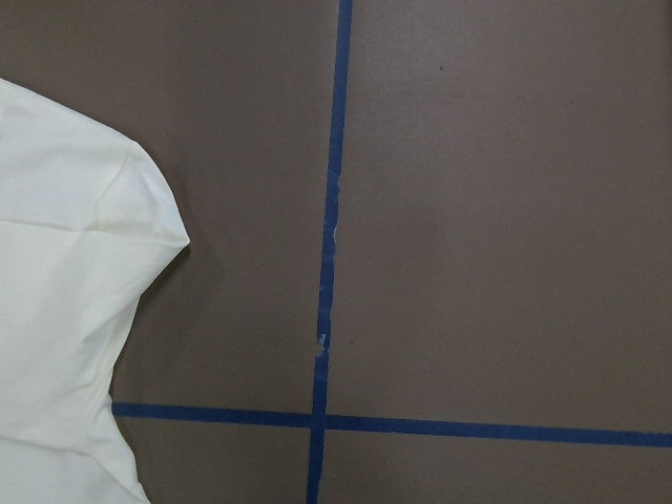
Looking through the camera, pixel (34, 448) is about 34.6 cm away.
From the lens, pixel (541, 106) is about 36.4 cm away.
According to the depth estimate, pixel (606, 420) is 34.4 cm from the camera.
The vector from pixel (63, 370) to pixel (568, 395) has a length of 36.3 cm.
